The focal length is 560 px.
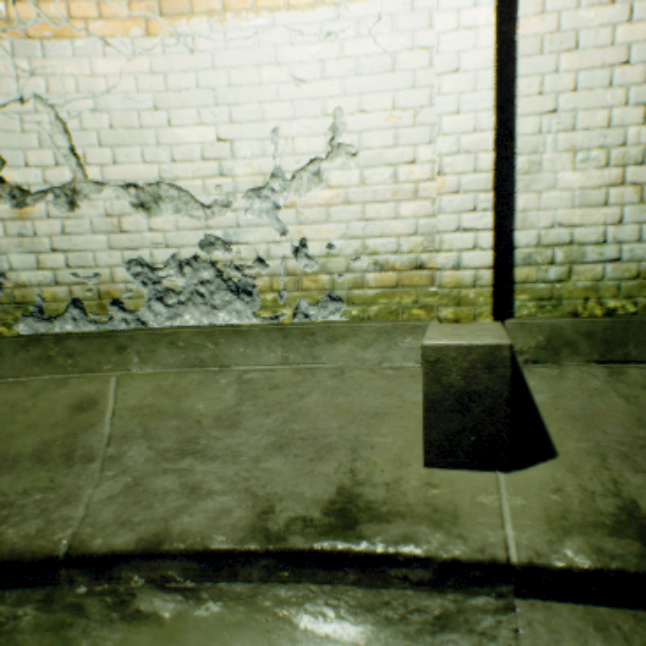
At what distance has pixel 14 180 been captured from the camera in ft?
10.2

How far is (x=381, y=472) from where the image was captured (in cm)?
232

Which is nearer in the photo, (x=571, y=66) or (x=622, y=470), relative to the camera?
(x=622, y=470)

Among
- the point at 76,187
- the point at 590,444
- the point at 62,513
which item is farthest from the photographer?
the point at 76,187

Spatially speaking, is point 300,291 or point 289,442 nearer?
point 289,442

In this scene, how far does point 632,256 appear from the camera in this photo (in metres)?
2.87

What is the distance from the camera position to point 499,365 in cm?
221

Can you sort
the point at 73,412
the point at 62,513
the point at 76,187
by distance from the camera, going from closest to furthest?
the point at 62,513
the point at 73,412
the point at 76,187

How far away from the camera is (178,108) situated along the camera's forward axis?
314 cm

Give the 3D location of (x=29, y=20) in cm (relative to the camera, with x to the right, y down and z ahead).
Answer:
(-155, -158, 302)

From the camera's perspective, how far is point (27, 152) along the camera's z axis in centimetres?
310

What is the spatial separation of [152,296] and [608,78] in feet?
8.55

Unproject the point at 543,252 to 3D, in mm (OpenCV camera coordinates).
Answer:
(1135, -354, 2964)

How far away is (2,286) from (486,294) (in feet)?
8.61

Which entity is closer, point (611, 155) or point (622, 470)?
point (622, 470)

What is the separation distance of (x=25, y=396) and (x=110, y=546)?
1.40 m

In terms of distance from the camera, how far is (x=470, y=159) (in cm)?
279

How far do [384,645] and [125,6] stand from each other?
3.23m

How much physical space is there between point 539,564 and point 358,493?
2.35 ft

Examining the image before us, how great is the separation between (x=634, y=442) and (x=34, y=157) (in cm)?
330

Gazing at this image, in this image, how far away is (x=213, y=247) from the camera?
10.5 feet

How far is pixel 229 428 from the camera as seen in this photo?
2.71m

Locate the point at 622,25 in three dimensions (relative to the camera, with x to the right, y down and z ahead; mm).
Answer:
(1406, -1391, 2770)
